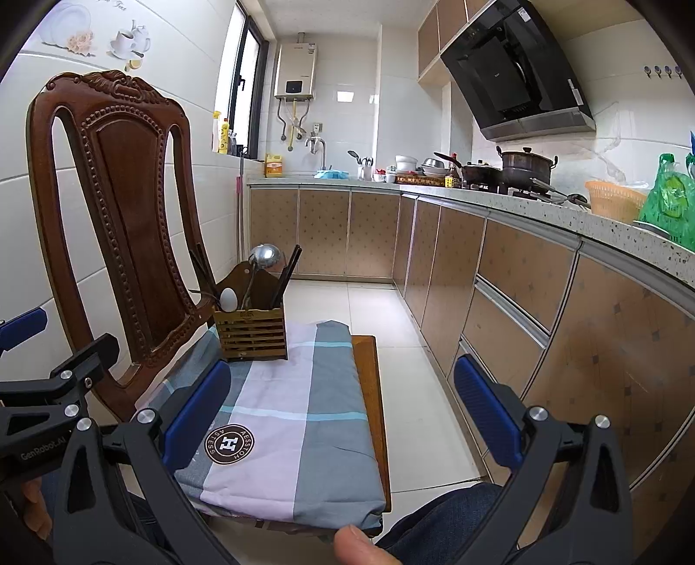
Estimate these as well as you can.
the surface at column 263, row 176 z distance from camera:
217cm
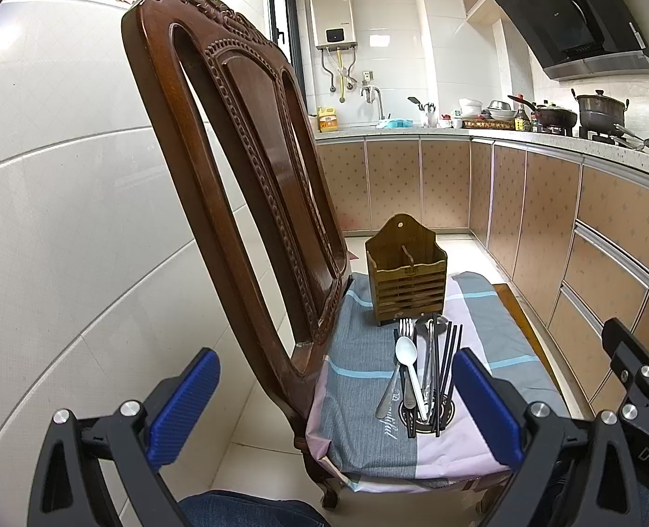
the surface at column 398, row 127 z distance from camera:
174cm
